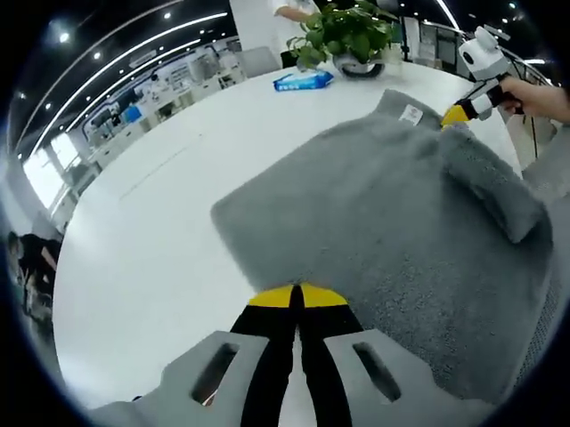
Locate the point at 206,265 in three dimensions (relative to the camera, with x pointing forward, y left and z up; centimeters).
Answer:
(15.1, 7.7, -5.1)

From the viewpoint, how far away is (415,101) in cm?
22.2

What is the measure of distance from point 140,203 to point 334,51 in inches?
24.62

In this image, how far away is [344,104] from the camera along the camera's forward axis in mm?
337

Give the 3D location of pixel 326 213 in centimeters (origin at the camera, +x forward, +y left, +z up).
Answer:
(15.2, -2.8, -0.5)

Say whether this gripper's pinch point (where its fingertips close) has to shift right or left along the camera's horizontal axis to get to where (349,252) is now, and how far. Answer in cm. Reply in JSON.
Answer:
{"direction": "right", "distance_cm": 4.4}

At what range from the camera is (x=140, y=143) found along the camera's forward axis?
22.38 inches

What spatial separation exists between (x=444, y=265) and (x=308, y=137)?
0.234 meters

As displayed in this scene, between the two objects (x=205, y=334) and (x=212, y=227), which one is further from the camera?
(x=212, y=227)

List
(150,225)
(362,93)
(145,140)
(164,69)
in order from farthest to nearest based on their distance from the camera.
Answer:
(164,69) → (145,140) → (362,93) → (150,225)

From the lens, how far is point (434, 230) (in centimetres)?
11.8

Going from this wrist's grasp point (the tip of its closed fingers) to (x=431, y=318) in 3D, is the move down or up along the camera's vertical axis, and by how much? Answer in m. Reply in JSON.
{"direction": "down", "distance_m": 0.022}

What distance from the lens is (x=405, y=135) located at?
0.200m

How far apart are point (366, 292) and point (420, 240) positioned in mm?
58

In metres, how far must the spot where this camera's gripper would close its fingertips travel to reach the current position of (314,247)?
0.031

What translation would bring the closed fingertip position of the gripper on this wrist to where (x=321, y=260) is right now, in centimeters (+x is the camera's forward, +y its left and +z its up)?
(0.4, -2.4, 1.4)

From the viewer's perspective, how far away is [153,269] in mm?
157

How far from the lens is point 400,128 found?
212mm

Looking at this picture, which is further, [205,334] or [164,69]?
[164,69]

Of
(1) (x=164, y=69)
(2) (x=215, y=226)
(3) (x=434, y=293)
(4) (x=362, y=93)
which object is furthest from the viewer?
(1) (x=164, y=69)

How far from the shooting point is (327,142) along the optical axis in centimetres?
22.4

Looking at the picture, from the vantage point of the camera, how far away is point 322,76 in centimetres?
44.2

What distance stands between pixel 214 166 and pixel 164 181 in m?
0.110

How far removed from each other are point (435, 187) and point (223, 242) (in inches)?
8.23

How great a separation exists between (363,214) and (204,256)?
0.145 metres

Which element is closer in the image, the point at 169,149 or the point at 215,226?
the point at 215,226

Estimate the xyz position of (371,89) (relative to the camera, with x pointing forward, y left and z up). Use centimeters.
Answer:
(40.3, -21.4, 31.9)
